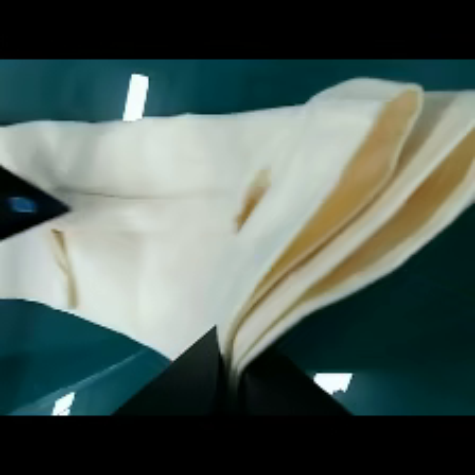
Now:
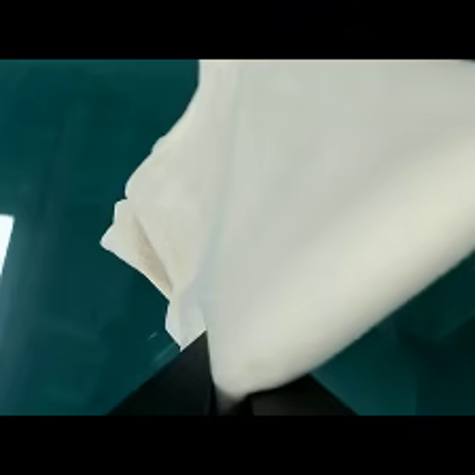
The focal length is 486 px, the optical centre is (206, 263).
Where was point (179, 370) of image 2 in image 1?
on the gripper
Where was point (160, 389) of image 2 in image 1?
on the gripper
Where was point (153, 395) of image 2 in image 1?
on the gripper
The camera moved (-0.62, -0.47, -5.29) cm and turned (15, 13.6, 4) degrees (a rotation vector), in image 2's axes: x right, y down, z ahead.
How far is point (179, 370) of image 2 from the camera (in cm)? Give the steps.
Same point in image 1: it moves with the camera, so can't triangulate
Depth: about 12.8 cm
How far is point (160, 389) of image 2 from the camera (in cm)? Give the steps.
Same point in image 1: it moves with the camera, so can't triangulate
Depth: about 11.7 cm
